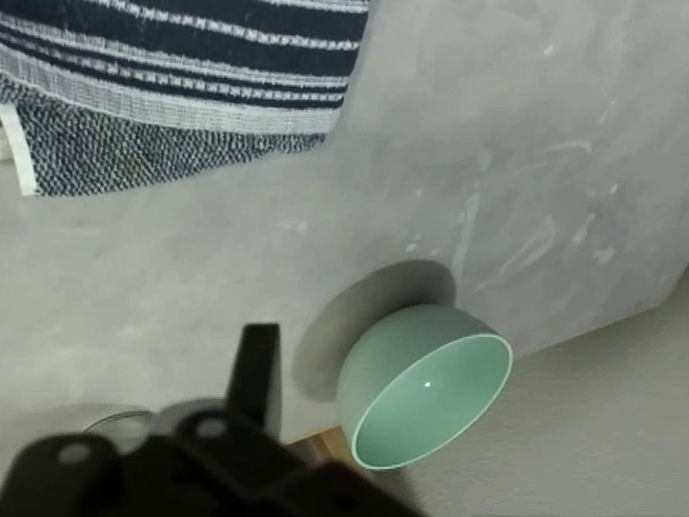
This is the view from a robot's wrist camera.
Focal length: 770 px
In this photo, of point (494, 112) and point (283, 45), the more distant one is point (494, 112).
From where the picture was taken, point (150, 394) is about 54.9 cm away.
Of the pair point (488, 21) and point (548, 483), the one farther out is point (548, 483).
Point (494, 112) lies at a distance from point (171, 92) of about 26.3 cm.
Comparing point (171, 92) and point (480, 296), the more distant object is point (480, 296).
